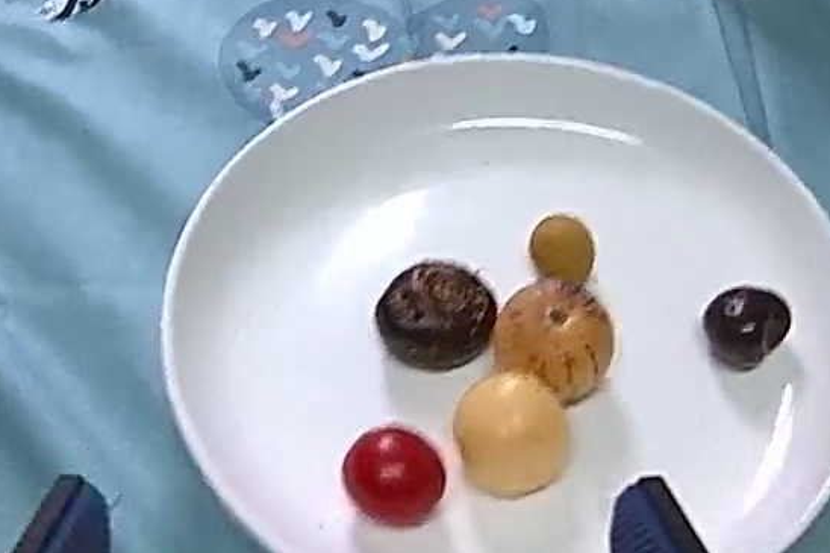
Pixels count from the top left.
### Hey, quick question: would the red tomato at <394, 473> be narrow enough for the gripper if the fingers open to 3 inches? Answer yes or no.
yes

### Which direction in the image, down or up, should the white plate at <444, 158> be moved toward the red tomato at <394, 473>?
down

